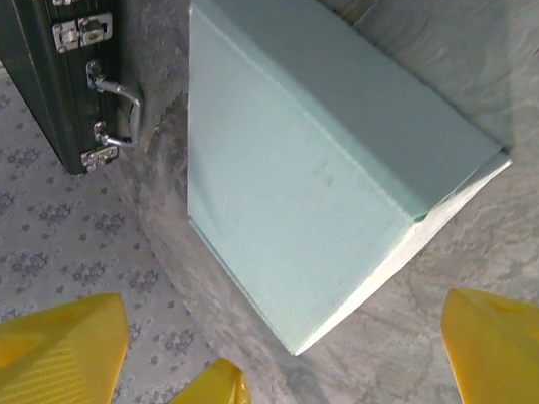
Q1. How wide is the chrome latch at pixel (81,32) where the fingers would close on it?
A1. About 1.8 cm across.

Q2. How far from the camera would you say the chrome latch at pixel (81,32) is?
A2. 27.3 cm from the camera.

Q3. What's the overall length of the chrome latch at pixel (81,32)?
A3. I'd say 3.9 cm.

